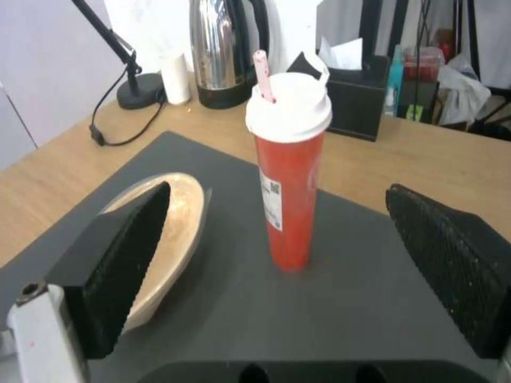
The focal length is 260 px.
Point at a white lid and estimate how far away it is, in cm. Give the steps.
Position in the image: (301, 115)
Edges: (246, 107), (331, 107)
Apparent size = 331 − 246 = 85 px
Real size ≈ 8.4 cm
Depth = focal length × real size / apparent size = 260 × 8.4 / 85 = 25.7 cm
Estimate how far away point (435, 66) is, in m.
0.939
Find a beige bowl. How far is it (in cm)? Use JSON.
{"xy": [176, 234], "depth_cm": 39.0}
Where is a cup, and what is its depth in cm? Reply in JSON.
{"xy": [288, 128], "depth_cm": 23.8}
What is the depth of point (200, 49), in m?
0.627
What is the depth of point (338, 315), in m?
0.321
